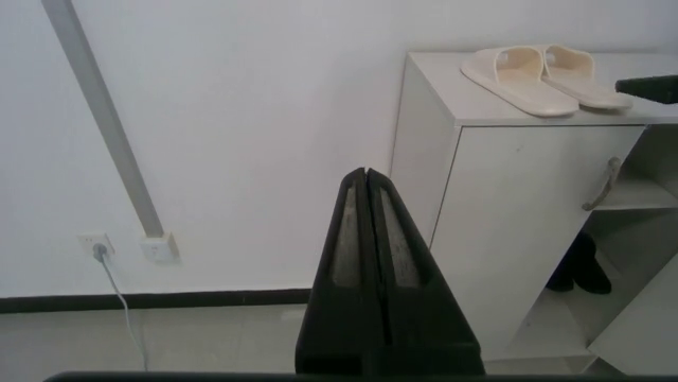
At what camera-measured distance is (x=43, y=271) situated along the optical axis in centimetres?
79.1

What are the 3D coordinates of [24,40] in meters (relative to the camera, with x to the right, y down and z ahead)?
(-0.472, -0.233, 0.519)

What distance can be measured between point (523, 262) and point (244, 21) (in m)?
0.58

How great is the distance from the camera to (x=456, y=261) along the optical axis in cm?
51.7

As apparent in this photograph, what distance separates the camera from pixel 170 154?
0.65 metres

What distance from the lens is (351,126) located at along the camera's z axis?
2.113ft

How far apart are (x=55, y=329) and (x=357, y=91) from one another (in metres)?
0.93

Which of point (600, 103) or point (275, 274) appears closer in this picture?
point (600, 103)

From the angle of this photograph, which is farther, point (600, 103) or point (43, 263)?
point (43, 263)

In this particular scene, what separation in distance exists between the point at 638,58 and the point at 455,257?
505mm

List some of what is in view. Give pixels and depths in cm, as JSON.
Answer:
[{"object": "handle", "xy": [609, 180], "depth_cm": 43.5}]

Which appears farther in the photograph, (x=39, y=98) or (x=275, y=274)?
(x=275, y=274)

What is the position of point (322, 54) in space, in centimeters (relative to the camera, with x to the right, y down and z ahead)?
(-2.3, -23.2, 56.9)

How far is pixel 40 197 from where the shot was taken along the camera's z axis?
677 millimetres

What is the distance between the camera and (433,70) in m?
0.49

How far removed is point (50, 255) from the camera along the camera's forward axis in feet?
2.51

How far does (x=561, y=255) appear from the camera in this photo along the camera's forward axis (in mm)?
538

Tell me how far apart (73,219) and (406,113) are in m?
0.70
